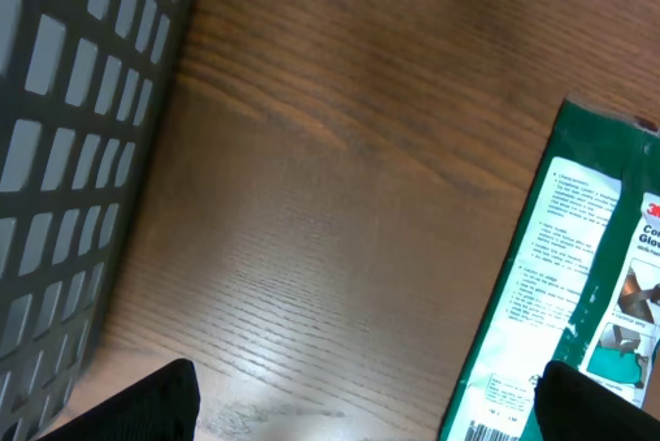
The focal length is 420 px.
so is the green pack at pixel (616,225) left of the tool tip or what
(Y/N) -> N
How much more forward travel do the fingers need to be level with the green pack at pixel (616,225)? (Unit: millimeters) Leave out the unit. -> 193
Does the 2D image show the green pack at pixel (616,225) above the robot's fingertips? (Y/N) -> Y
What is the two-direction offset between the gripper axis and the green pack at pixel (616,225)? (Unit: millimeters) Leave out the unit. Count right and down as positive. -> (174, 50)
